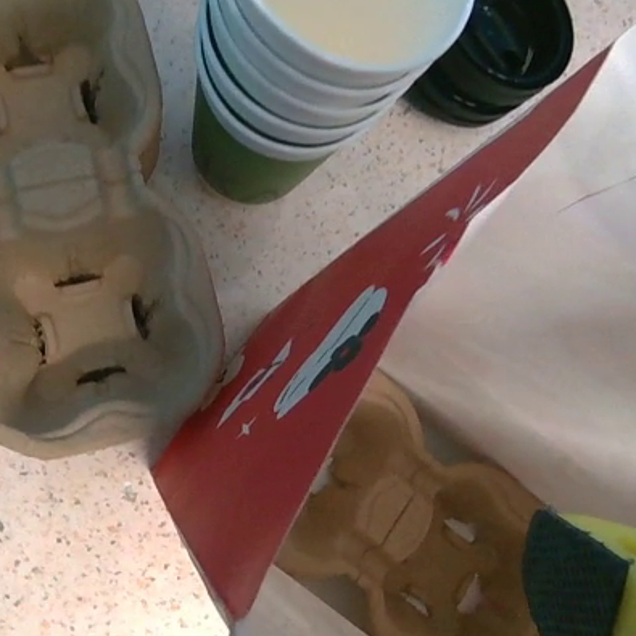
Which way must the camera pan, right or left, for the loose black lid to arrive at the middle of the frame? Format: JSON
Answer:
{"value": "right"}
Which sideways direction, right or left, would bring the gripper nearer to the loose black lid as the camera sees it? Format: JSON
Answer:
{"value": "right"}
